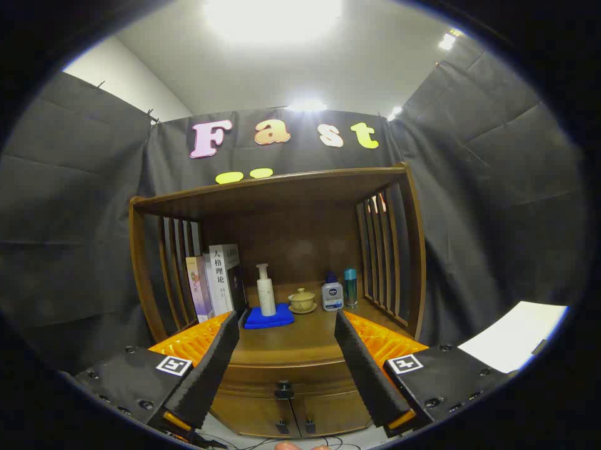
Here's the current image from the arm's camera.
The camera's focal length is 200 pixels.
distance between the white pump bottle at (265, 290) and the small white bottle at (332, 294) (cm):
19.1
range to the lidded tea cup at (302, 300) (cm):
54.2
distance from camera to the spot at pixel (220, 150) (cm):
109.1
